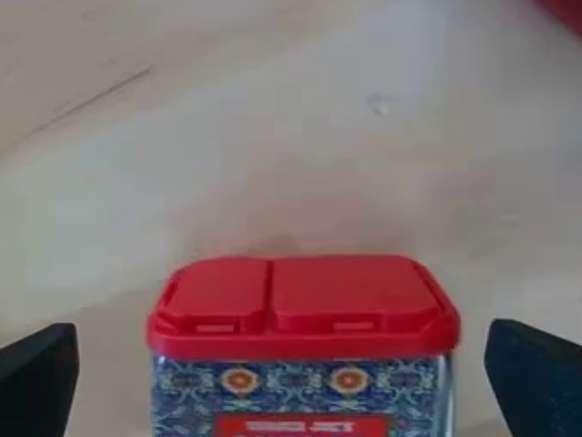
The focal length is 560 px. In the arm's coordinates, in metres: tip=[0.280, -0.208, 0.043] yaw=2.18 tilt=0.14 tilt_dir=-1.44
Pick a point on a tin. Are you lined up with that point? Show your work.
Tin: pixel (303, 406)
Spot straight below the gripper: (300, 339)
Error right in the picture ~ 0.001 m
Error up in the picture ~ -0.016 m
Picture right, in the arm's axes = (cos(yaw), sin(yaw)) = (cos(2.18), sin(2.18)) = (-0.572, 0.820)
Picture up, in the arm's axes = (-sin(yaw), cos(yaw)) = (-0.820, -0.572)
Move = error right * picture right + error up * picture up = 0.001 * (-0.572, 0.820) + (-0.016) * (-0.820, -0.572) = (0.013, 0.010) m
Goal = tip + move = (0.280, -0.208) + (0.013, 0.010) = (0.293, -0.198) m
Distance to move = sqrt(0.013**2 + 0.010**2) = 0.016 m
Lined up (within 0.02 m)? 0.016 < 0.02, so yes
